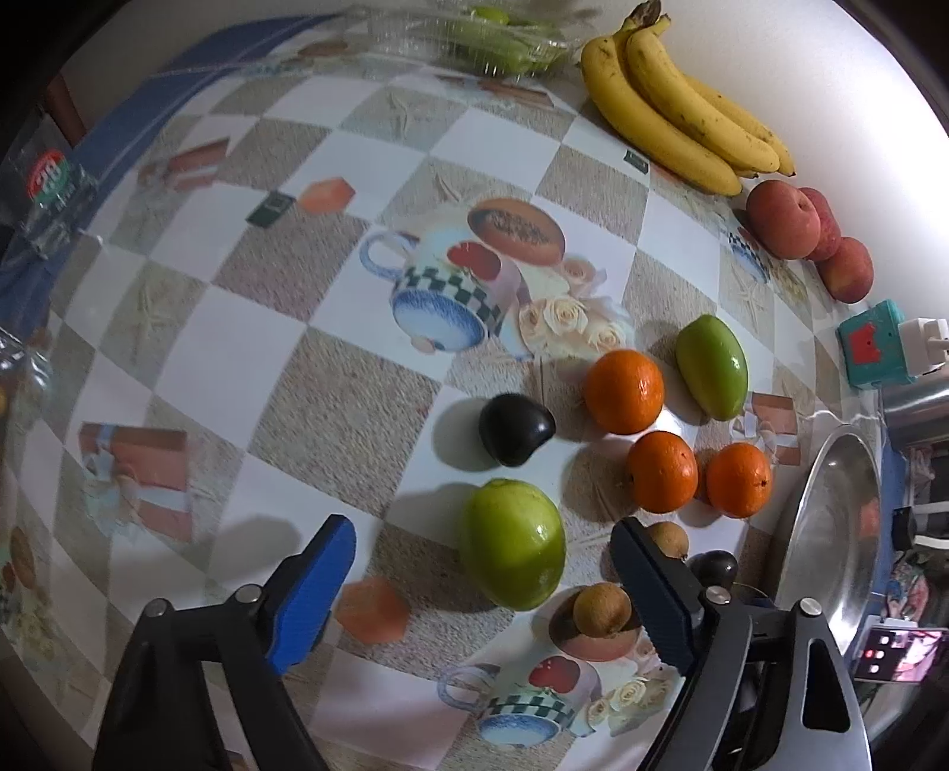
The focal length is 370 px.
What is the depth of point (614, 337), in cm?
16.9
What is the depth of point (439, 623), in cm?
13.3
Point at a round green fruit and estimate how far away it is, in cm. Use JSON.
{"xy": [512, 543], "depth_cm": 11.2}
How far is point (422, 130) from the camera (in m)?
0.17
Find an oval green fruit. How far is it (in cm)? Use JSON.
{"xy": [712, 368], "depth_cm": 14.8}
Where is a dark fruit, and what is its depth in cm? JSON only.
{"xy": [514, 427], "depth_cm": 13.3}
